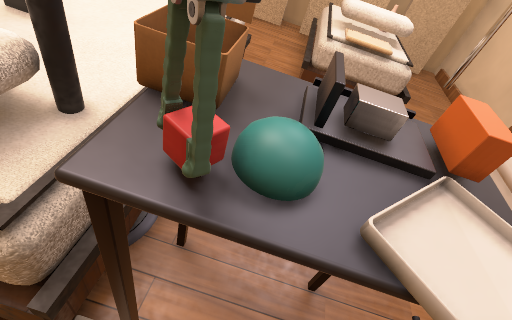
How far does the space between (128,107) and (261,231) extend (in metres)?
0.24

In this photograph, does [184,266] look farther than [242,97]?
Yes

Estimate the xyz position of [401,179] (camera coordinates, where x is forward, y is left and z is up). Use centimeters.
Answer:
(40.8, -21.7, -2.9)

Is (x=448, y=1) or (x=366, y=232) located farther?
(x=448, y=1)

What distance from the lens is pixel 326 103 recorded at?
38.9cm

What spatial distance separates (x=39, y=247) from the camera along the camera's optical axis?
1.974 ft

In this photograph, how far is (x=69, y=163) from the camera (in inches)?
11.19

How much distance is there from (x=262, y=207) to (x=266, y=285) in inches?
33.29

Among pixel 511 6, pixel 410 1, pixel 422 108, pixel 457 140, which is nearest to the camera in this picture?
pixel 457 140

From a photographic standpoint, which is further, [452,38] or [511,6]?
[452,38]

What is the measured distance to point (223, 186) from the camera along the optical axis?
31.4 cm

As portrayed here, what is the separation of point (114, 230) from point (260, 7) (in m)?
3.32

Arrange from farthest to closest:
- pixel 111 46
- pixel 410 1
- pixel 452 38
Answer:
1. pixel 452 38
2. pixel 410 1
3. pixel 111 46

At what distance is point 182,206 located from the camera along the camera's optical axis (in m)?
0.28

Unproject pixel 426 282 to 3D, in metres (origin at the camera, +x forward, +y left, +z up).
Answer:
(0.286, -0.179, -0.128)

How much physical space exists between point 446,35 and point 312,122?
375.4 centimetres

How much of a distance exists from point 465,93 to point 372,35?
52.70 inches

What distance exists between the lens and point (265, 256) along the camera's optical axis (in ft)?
3.68

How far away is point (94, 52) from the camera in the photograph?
3.364ft

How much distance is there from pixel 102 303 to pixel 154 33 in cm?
88.1

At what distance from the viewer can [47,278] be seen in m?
0.71

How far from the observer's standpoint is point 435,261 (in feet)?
1.01

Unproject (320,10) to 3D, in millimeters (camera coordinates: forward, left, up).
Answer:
(3013, -711, 1648)
